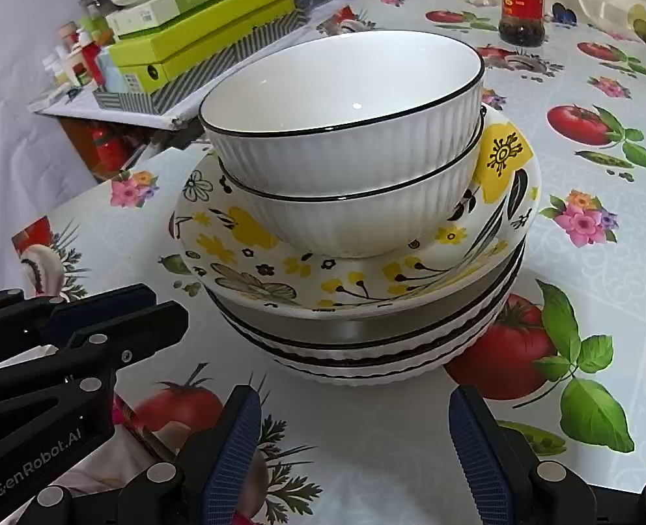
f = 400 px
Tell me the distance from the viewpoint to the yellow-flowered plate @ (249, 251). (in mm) Measured from the camera, the yellow-flowered plate @ (249, 251) is 207 millimeters away.
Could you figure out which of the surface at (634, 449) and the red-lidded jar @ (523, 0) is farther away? Of the pair the surface at (634, 449) and the red-lidded jar @ (523, 0), the one farther out is the red-lidded jar @ (523, 0).
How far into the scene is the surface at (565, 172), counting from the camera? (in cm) From the viewpoint of this photo, the surface at (565, 172) is 26.9 centimeters away.
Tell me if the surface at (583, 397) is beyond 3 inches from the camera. Yes
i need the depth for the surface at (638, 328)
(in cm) The surface at (638, 328) appears at a camera distance of 18.1 centimeters.
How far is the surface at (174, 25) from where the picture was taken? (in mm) The surface at (174, 25) has a depth from the camera of 443 millimeters.
